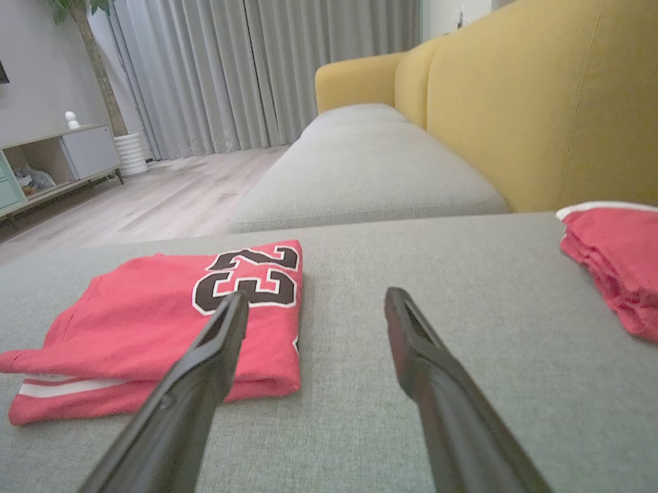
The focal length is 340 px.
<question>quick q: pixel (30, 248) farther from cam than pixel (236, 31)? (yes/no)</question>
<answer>No.</answer>
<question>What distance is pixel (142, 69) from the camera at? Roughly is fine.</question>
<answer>3.4m.</answer>
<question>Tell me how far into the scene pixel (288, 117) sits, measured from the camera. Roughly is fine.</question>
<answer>3.6m.</answer>
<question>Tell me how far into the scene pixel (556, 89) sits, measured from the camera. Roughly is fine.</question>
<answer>0.5m.</answer>
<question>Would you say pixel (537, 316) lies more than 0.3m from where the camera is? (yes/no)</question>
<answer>No.</answer>
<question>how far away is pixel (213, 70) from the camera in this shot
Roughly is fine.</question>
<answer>3.4m.</answer>
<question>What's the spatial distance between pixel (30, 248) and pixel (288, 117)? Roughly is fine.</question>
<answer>2.6m.</answer>
